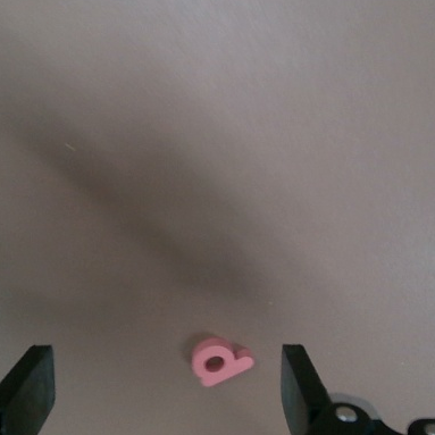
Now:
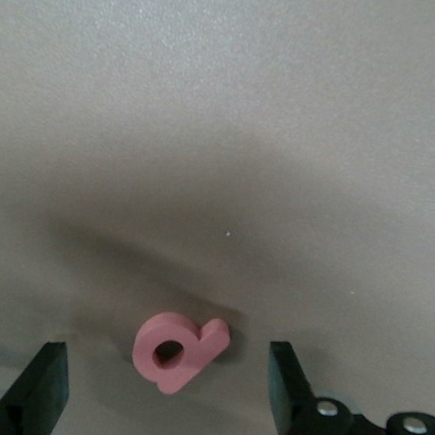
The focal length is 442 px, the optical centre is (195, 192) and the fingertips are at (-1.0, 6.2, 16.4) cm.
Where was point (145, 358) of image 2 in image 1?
[199, 363]
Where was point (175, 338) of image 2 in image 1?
[220, 355]
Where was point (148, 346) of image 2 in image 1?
[201, 357]
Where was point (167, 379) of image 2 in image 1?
[209, 377]
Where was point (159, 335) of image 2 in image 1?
[211, 352]
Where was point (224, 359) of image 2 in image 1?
[249, 370]
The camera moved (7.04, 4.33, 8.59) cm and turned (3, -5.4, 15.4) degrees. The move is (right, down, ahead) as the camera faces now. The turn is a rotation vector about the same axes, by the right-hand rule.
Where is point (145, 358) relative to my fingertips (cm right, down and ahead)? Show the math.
In image 1: (199, 363)
Lens distortion: small
With the camera's turn undone = (199, 363) rotated by (-3, 5.4, -15.4) degrees = (291, 379)
Shift in x = 291 - 145 = 146 px
Pixels from centre = 291 - 195 = 96 px
Depth = (focal length · move right - pixels from centre · move ahead) / shift = (442 · 7.04 - 96 · 8.59) / 146 = (3111.68 - 824.64) / 146 = 2287.04 / 146 = 15.7 cm
Right of the camera = (x - centre x) · depth / focal length = (145 - 195) · 15.7 / 442 = -1.8 cm
Down from the camera = (y - centre y) · depth / focal length = (358 - 192) · 15.7 / 442 = 5.9 cm
Offset = (right, down, depth) - fingertips = (-1.8, 5.9, 15.7) - (-1.0, 6.2, 16.4) = (-0.8, -0.3, -0.7) cm
Between the fingers? yes
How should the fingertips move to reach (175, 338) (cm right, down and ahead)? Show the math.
In image 1: (220, 355)
Lens distortion: small
With the camera's turn undone = (220, 355) rotated by (-3, 5.4, -15.4) degrees = (310, 365)
Shift in x = 310 - 175 = 135 px
Pixels from centre = 310 - 195 = 115 px
Depth = (focal length · move right - pixels from centre · move ahead) / shift = (442 · 7.04 - 115 · 8.59) / 135 = (3111.68 - 987.85) / 135 = 2123.83 / 135 = 15.7 cm
Right of the camera = (x - centre x) · depth / focal length = (175 - 195) · 15.7 / 442 = -0.7 cm
Down from the camera = (y - centre y) · depth / focal length = (338 - 192) · 15.7 / 442 = 5.2 cm
Offset = (right, down, depth) - fingertips = (-0.7, 5.2, 15.7) - (-1.0, 6.2, 16.4) = (0.3, -1.0, -0.7) cm
Between the fingers? maybe
